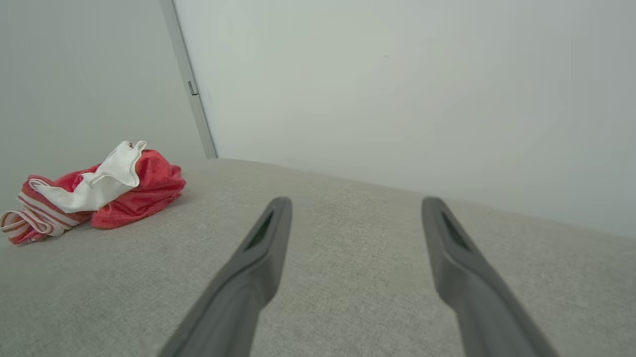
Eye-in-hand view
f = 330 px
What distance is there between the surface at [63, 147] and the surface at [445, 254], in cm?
~83.1 cm

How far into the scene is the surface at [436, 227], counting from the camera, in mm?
~88 mm

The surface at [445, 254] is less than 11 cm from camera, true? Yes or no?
yes

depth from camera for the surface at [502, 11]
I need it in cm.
~42.1 cm

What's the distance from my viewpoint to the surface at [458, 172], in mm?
~537 mm

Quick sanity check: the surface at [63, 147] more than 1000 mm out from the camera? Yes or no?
no

